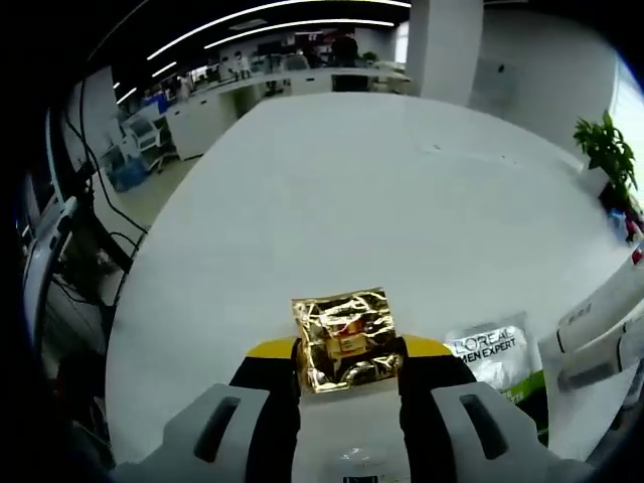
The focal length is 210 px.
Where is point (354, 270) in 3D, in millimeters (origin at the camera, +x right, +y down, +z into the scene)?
(10, 19, 183)

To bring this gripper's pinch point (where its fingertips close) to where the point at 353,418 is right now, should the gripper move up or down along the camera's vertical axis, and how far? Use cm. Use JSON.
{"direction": "down", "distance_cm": 6.3}

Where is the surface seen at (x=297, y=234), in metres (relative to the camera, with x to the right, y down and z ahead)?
(-0.045, -0.013, 0.210)

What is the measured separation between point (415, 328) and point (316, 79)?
216.9 cm

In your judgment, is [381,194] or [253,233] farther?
[381,194]

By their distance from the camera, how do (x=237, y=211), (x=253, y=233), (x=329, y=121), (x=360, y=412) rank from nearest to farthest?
(x=360, y=412) → (x=253, y=233) → (x=237, y=211) → (x=329, y=121)

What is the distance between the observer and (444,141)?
0.377 m

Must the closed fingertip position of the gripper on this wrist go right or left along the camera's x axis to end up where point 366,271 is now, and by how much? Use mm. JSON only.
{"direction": "right", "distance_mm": 23}

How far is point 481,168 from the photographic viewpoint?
0.313m

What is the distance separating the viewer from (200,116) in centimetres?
153.8

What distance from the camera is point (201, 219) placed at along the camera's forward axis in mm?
228

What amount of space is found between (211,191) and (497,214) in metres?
0.410

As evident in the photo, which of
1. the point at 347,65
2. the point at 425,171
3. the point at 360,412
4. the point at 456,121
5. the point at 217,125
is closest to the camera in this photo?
the point at 360,412

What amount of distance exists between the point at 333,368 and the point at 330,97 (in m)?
0.816

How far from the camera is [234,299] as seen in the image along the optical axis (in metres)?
0.164

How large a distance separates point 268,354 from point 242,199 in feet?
0.725

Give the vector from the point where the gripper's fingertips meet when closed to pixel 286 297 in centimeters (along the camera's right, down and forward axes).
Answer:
(-4.4, -1.0, 4.3)

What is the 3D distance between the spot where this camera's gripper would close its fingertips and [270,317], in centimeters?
6.4

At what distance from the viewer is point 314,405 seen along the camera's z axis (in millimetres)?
115

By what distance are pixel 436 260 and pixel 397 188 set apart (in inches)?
4.43

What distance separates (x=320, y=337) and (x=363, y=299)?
35mm

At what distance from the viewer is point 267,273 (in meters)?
0.182

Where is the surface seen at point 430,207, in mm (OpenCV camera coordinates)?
(104, -48, 236)

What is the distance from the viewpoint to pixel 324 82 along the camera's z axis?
155.2 centimetres

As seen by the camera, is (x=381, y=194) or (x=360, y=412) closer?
(x=360, y=412)

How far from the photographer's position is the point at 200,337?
140 millimetres

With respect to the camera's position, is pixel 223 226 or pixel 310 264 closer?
pixel 310 264
